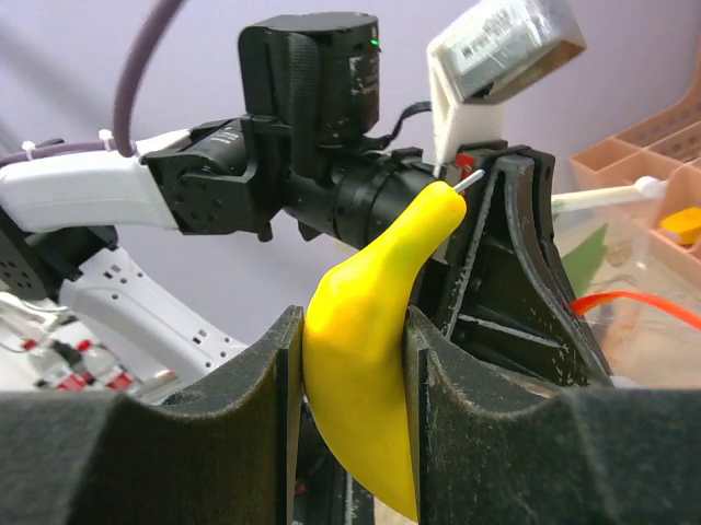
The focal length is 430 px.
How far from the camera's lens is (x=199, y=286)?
29.01 inches

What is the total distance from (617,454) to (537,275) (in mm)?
165

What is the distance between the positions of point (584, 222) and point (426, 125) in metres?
0.334

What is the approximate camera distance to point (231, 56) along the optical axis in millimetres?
566

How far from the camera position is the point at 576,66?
0.585 meters

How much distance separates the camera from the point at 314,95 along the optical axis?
8.08 inches

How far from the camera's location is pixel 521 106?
60.9cm

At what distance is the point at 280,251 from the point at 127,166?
429 millimetres

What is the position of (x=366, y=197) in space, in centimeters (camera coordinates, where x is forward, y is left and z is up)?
(22.3, -0.4, 3.7)

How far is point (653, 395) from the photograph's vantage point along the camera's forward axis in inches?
1.35

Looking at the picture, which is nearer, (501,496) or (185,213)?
(501,496)

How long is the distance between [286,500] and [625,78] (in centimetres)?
70.2

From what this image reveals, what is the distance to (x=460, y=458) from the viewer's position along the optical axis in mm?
69

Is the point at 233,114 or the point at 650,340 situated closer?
the point at 650,340

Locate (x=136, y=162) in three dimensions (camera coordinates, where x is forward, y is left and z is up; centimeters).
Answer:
(27.5, 14.3, 6.8)

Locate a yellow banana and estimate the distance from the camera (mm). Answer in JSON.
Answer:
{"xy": [372, 273], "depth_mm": 123}

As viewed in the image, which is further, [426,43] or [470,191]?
[426,43]

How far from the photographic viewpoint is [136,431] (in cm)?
4.2
